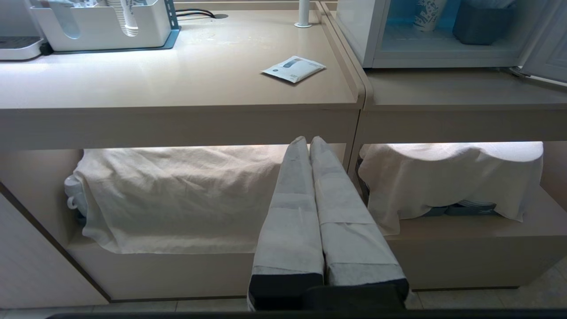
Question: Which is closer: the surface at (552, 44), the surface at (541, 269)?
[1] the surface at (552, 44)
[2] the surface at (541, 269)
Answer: 1

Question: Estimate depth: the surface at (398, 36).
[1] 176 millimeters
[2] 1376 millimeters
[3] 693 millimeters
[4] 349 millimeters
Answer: 3

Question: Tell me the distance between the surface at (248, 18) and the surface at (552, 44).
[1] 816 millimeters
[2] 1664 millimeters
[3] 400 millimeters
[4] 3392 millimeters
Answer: 1

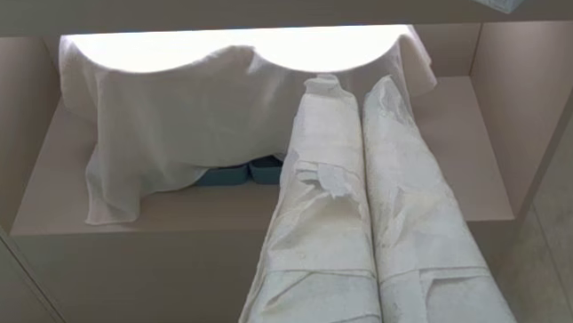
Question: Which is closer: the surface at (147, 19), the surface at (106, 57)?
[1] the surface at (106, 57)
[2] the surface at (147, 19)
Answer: 2

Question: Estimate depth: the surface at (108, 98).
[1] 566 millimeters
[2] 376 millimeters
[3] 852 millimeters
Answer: 3

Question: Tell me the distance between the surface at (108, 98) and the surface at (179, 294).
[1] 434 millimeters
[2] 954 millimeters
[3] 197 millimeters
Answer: 1

